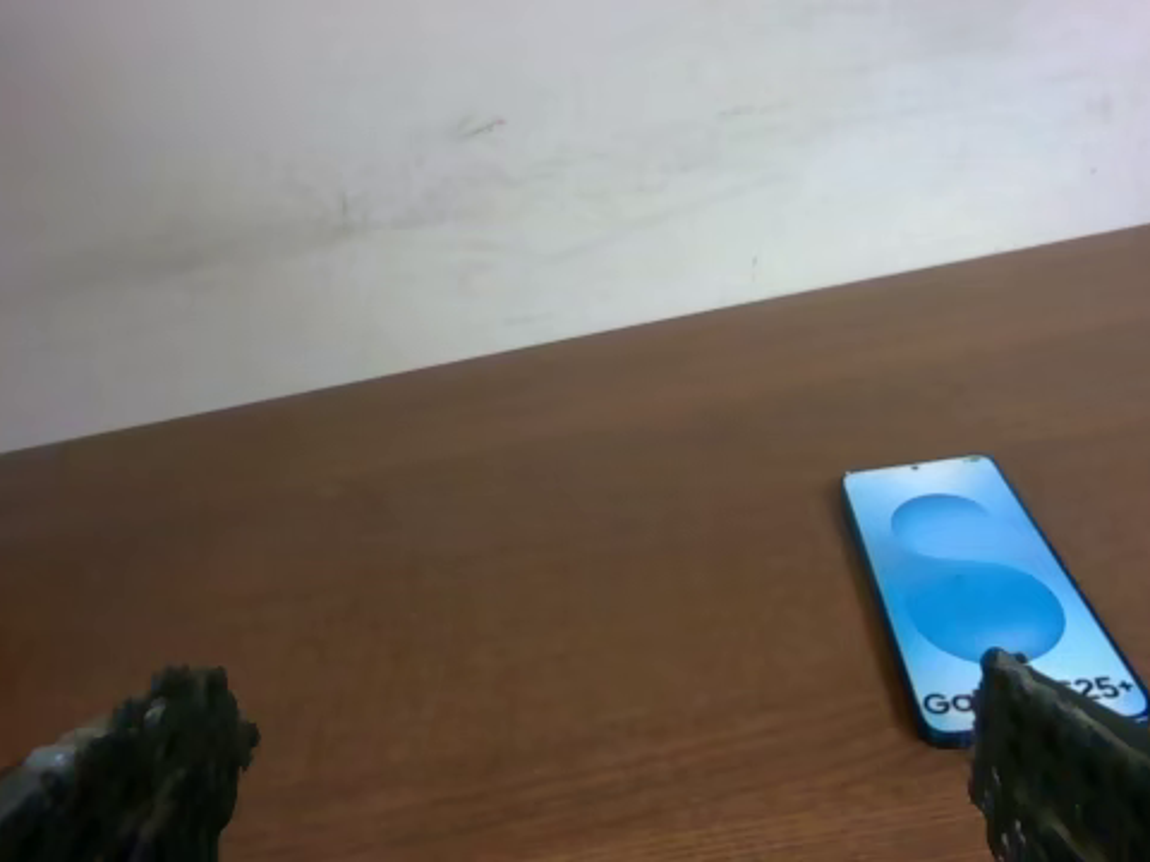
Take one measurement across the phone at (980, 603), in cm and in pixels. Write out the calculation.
Physical size ≈ 7.7 cm
Edge pixels: (891, 634), (1068, 573)
Apparent size = √((1068 - 891)² + (634 - 573)²) = 187 px
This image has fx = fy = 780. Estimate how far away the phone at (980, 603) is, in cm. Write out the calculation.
Depth = focal length × physical size / apparent size = 780 × 7.7 / 187 = 32.1 cm
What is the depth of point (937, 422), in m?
0.434
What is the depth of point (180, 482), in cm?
54.5
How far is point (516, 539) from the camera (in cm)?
41.5
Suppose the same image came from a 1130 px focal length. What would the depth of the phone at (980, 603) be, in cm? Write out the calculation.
Depth = focal length × physical size / apparent size = 1130 × 7.7 / 187 = 46.5 cm
